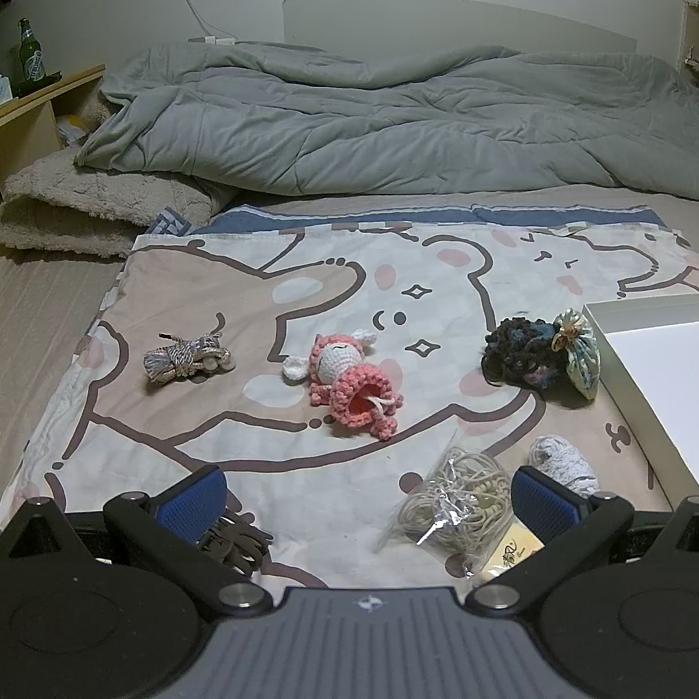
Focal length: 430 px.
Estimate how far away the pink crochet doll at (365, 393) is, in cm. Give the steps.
Real size ≈ 11.6 cm
Endpoints: (315, 339), (396, 426)
Apparent size = √((396 − 315)² + (426 − 339)²) = 119 px
Depth = focal length × real size ÷ apparent size = 430 × 11.6 ÷ 119 = 41.9 cm
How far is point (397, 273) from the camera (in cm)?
56.3
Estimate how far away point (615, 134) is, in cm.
79.6
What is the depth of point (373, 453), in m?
0.377
